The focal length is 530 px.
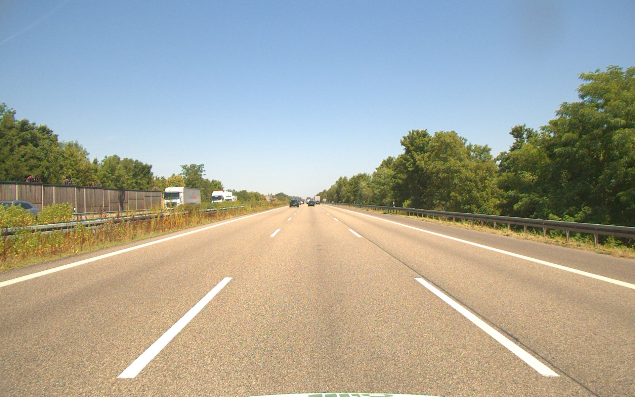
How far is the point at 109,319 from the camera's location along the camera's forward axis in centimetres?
678

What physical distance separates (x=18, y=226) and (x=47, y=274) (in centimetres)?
502

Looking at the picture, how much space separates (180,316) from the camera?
23.0 feet

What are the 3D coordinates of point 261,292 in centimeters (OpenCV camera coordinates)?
(-101, 153, 881)

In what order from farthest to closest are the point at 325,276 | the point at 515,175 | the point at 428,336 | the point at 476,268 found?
1. the point at 515,175
2. the point at 476,268
3. the point at 325,276
4. the point at 428,336

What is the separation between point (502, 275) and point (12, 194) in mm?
51596

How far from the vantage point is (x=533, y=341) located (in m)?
5.87

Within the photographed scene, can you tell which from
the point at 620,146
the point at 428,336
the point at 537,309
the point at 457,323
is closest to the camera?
the point at 428,336

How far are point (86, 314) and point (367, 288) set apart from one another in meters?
4.51

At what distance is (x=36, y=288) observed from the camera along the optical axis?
367 inches

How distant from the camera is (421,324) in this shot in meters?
6.70

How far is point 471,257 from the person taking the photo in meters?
14.4

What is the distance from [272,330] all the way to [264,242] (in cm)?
1286

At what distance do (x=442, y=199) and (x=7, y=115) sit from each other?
151ft

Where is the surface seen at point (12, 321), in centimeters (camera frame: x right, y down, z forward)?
(-391, 152, 672)

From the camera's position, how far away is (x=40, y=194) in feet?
180

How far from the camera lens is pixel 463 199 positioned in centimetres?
4497

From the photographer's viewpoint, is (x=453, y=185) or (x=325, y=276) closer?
(x=325, y=276)

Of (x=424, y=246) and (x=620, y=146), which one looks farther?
(x=620, y=146)

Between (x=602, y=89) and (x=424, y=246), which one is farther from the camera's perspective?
(x=602, y=89)

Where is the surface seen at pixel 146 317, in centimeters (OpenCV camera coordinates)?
(-232, 153, 702)

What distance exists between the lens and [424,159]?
59.2m

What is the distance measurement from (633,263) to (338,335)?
10626 mm
